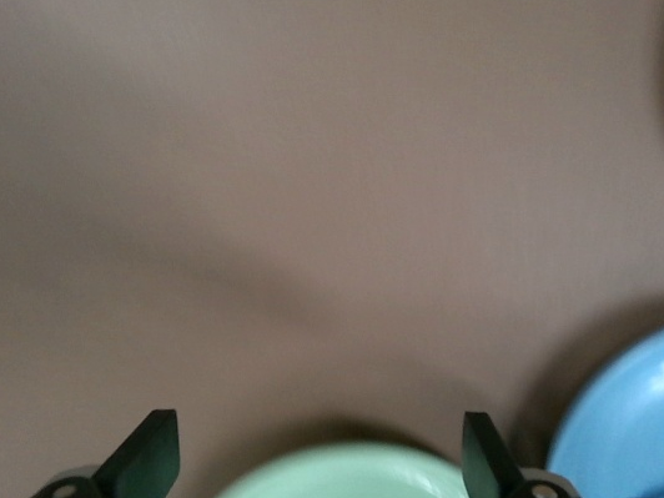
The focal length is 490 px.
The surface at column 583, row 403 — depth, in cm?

Depth: 24.6 centimeters.

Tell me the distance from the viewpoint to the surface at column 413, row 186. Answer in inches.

Somewhere near 9.8 inches.

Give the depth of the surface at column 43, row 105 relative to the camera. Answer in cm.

Approximately 24.1 centimeters.

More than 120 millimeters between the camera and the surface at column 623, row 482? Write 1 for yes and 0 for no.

1

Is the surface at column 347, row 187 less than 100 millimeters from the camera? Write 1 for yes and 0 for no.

0

